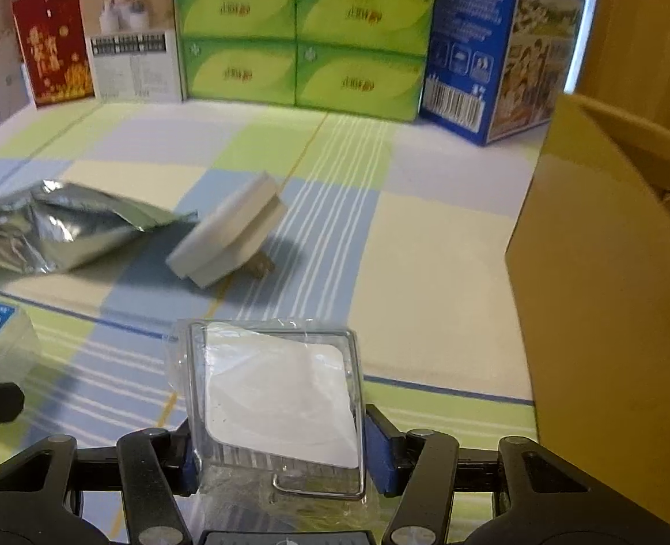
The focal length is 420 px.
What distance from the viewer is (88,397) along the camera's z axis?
19.0cm

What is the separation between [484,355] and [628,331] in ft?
0.351

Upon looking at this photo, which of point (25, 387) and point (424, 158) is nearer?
point (25, 387)

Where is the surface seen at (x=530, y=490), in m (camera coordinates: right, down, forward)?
(0.037, 0.038, 0.066)

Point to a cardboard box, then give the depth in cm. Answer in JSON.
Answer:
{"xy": [633, 315], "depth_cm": 13.1}

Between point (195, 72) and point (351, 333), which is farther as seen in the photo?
point (195, 72)

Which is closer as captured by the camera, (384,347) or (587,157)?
(587,157)

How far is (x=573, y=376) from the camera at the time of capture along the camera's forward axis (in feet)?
0.561

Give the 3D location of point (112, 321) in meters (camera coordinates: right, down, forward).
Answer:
(-0.129, 0.027, 0.227)

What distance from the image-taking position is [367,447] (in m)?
0.116

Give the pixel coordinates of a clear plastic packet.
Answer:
(279, 401)

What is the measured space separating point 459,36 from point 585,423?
14.74 inches

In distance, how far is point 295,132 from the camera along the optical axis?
41.0 cm

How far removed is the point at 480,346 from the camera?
9.36 inches

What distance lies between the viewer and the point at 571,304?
185mm

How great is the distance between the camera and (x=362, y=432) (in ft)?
0.398

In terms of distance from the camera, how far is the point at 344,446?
11.7 centimetres

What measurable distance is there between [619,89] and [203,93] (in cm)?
56.0

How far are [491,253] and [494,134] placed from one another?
0.636ft
